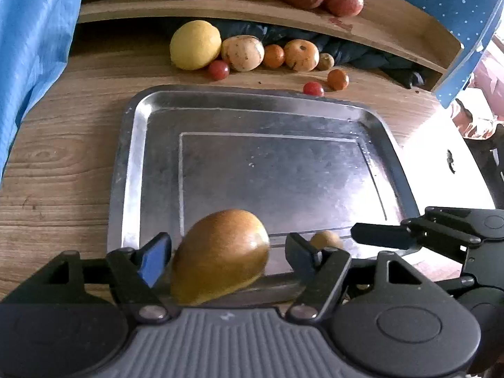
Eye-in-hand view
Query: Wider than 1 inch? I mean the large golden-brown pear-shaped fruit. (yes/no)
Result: Yes
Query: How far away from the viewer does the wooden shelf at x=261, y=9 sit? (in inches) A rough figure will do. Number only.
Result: 11
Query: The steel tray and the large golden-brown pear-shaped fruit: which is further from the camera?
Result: steel tray
